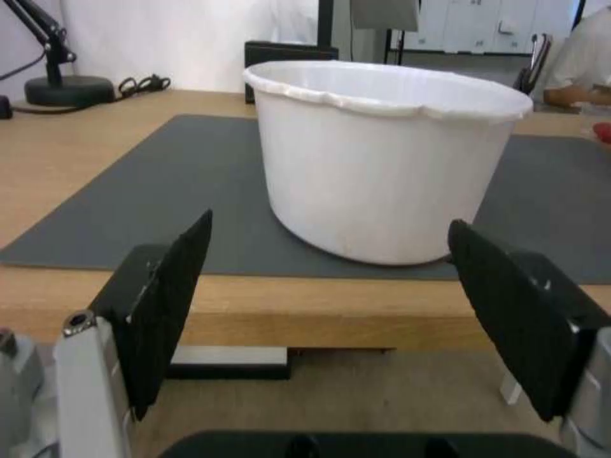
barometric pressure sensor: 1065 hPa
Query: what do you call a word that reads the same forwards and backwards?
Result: a word like that is called a palindrome.
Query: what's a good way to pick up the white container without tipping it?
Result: grip both sides evenly, keep it level
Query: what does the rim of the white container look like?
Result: slightly wavy, with a raised lip
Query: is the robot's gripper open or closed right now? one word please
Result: open
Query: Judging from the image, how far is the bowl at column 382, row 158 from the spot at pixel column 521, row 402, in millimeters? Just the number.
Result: 1319
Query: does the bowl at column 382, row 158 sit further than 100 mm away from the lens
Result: Yes.
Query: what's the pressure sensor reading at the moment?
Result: the pressure sensor reads 1065 hPa.
